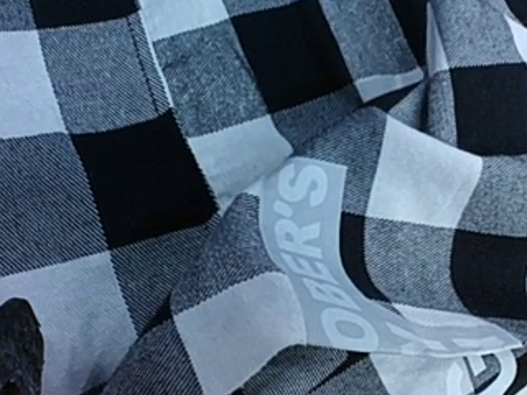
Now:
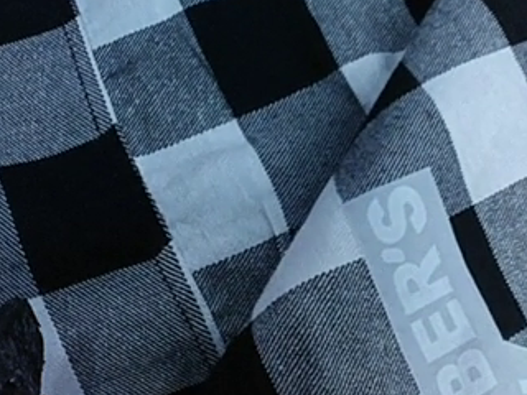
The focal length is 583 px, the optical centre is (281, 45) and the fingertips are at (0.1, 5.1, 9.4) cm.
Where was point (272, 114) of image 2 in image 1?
[299, 113]
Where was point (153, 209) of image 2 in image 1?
[205, 183]
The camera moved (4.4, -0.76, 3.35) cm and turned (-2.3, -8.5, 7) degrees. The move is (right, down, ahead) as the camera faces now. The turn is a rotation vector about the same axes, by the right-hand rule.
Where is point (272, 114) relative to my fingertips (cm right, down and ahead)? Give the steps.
Match in image 1: (299, 113)
Lens distortion: small
With the camera's turn undone = (299, 113) rotated by (2.3, 8.5, -7) degrees = (393, 82)
Shift in x = 393 - 272 = 121 px
Pixels from centre = 393 - 281 = 112 px
Depth = (focal length · move right - pixels from centre · move ahead) / shift = (583 · 4.4 - 112 · 3.35) / 121 = (2565.2 - 375.2) / 121 = 2190 / 121 = 18.1 cm
Right of the camera = (x - centre x) · depth / focal length = (272 - 281) · 18.1 / 583 = -0.3 cm
Down from the camera = (y - centre y) · depth / focal length = (114 - 45) · 18.1 / 583 = 2.1 cm
Offset = (right, down, depth) - fingertips = (-0.3, 2.1, 18.1) - (0.1, 5.1, 9.4) = (-0.4, -3.0, 8.7) cm
Between the fingers? no
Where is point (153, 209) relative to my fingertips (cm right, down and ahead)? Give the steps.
Match in image 1: (205, 183)
Lens distortion: small
With the camera's turn undone = (205, 183) rotated by (2.3, 8.5, -7) degrees = (308, 161)
Shift in x = 308 - 153 = 155 px
Pixels from centre = 308 - 281 = 27 px
Depth = (focal length · move right - pixels from centre · move ahead) / shift = (583 · 4.4 - 27 · 3.35) / 155 = (2565.2 - 90.45) / 155 = 2474.75 / 155 = 16.0 cm
Right of the camera ≈ -3.7 cm
Down from the camera ≈ 4.7 cm
Offset = (right, down, depth) - fingertips = (-3.7, 4.7, 16.0) - (0.1, 5.1, 9.4) = (-3.8, -0.4, 6.6) cm
Between the fingers? no
